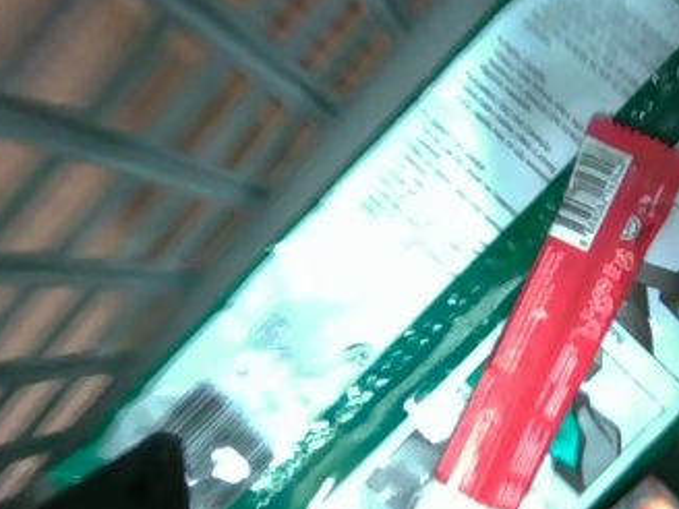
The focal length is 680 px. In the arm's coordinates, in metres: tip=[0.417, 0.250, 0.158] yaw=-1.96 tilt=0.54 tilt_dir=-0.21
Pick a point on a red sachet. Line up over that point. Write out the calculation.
Red sachet: pixel (628, 174)
Where the gripper would land: (473, 368)
Gap right in the image ~ 0.048 m
Gap up in the image ~ 0.061 m
Image right, in the arm's axes = (cos(yaw), sin(yaw)) = (cos(-1.96), sin(-1.96)) = (-0.379, -0.925)
Image up, in the arm's axes = (-sin(yaw), cos(yaw)) = (0.925, -0.379)
Move = gap right * image right + gap up * image up = 0.048 * (-0.379, -0.925) + 0.061 * (0.925, -0.379) = (0.038, -0.068) m
Target = tip + move = (0.417, 0.250) + (0.038, -0.068) = (0.455, 0.182) m
Distance to move = sqrt(0.038**2 + (-0.068)**2) = 0.078 m
Lined up before the move (within 0.02 m)? 0.078 >= 0.02, so no
